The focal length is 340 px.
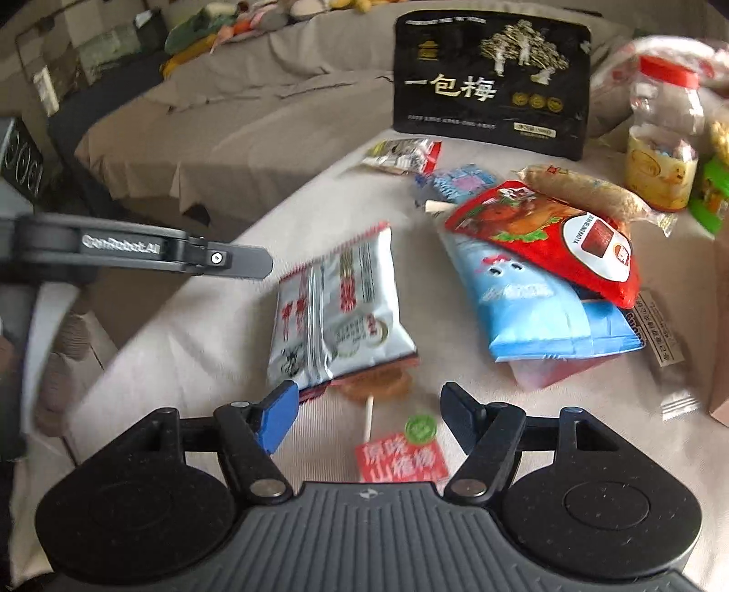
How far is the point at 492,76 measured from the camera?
29.7 cm

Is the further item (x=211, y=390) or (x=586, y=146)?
(x=586, y=146)

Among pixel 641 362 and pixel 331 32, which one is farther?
pixel 331 32

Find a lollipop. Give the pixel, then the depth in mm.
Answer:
(378, 392), 170 mm

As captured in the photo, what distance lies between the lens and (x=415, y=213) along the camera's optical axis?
10.88 inches

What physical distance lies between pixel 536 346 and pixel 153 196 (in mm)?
1441

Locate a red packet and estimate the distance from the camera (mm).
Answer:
(547, 237), 174 mm

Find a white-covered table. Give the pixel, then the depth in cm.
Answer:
(214, 328), 23.2 cm

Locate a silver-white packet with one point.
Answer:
(337, 309)

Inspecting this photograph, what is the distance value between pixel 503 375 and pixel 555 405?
0.111ft

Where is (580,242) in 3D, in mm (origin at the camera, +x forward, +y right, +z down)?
(165, 122, -37)

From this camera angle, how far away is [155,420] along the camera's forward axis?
7.7 centimetres

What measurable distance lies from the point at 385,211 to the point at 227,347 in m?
0.170

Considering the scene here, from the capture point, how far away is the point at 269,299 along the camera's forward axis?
0.241 m

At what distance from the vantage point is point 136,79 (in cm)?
130.5

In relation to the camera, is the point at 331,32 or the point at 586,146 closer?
the point at 586,146

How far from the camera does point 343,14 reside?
833 mm

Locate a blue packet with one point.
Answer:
(547,314)

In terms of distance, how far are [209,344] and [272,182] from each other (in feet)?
1.785

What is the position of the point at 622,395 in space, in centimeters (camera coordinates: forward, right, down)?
(14.5, 14.1, 4.8)

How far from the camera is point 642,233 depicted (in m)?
0.216

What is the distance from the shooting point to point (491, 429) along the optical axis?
3.22 inches

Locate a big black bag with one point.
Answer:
[492, 82]
